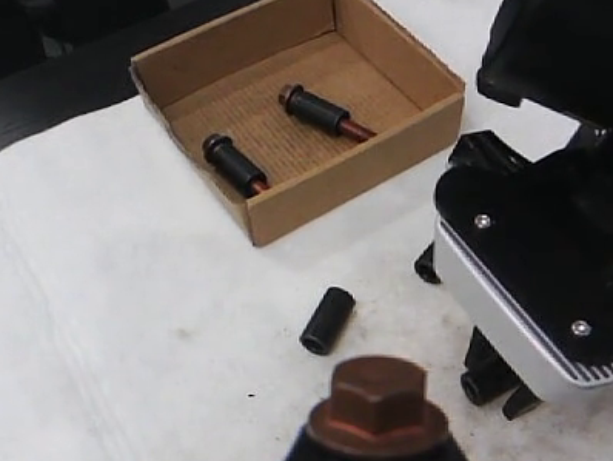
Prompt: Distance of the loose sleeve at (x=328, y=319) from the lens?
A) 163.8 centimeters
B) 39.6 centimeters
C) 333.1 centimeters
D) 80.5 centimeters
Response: B) 39.6 centimeters

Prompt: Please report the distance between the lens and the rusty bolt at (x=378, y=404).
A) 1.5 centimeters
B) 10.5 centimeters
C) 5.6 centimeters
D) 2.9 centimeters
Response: B) 10.5 centimeters

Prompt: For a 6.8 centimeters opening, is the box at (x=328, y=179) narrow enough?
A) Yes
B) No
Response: B) No

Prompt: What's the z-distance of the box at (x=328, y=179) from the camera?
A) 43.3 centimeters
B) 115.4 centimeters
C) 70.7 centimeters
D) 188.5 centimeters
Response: A) 43.3 centimeters

